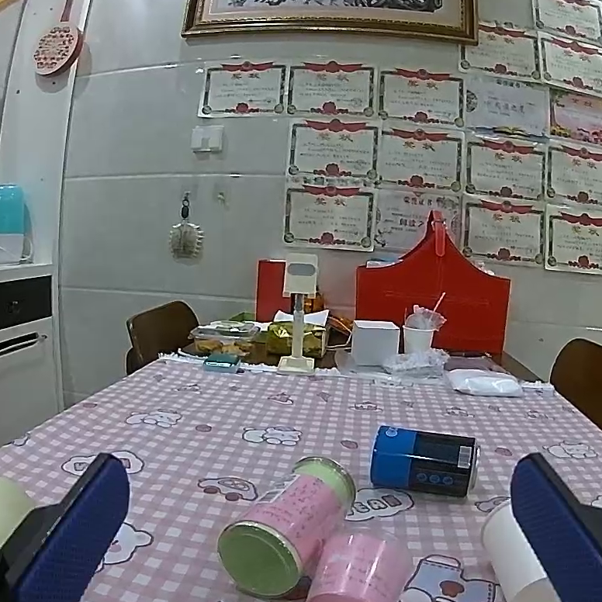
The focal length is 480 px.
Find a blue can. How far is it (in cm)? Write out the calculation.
Position in the image: (407, 459)
Edge pixels: (372, 455), (476, 468)
Span in the image = √((476 − 372)² + (468 − 455)²) = 105 px
True span ≈ 10.9 cm
Depth = focal length × true span / span in the image = 480 × 10.9 / 105 = 49.8 cm
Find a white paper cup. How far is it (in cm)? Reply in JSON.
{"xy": [533, 599], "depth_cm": 27.6}
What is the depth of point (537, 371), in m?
1.424
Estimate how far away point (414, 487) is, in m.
0.483
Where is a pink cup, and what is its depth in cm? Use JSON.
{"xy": [360, 578], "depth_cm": 27.4}
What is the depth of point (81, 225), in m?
1.518
